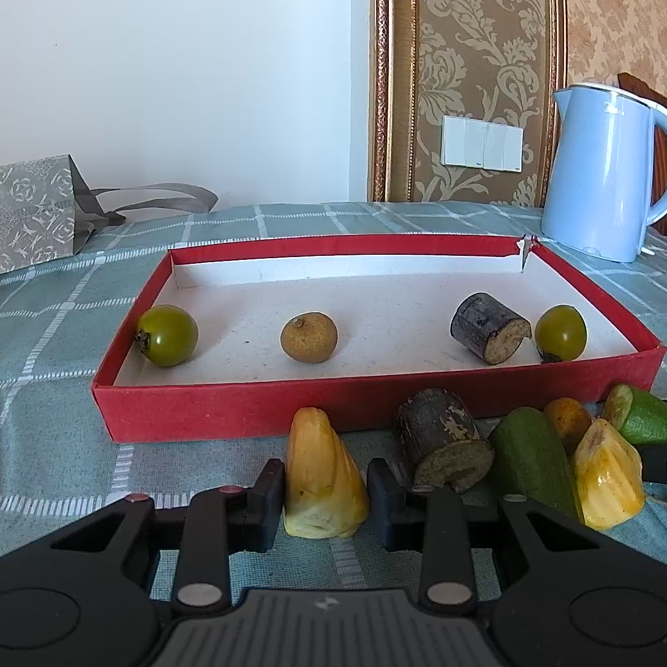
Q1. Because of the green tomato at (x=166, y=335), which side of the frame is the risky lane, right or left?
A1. left

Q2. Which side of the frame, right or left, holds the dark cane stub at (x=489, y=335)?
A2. right

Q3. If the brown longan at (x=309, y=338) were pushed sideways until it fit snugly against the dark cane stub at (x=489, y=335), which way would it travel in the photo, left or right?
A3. right

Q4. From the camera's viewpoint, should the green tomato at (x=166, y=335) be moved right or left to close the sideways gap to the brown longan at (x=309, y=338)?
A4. right

